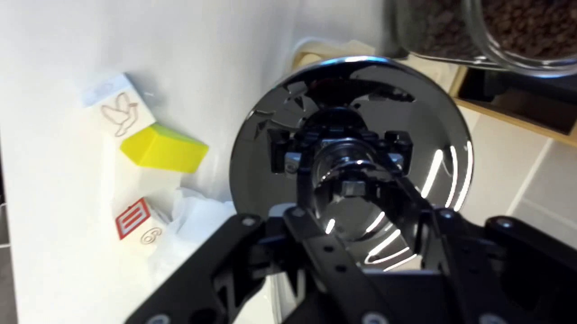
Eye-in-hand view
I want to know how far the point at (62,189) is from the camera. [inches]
9.4 in

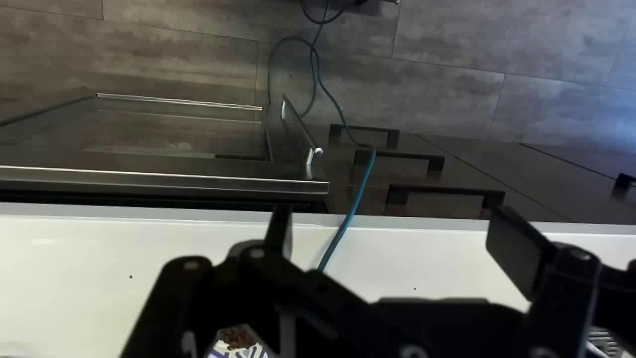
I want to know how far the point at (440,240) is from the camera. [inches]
20.3 in

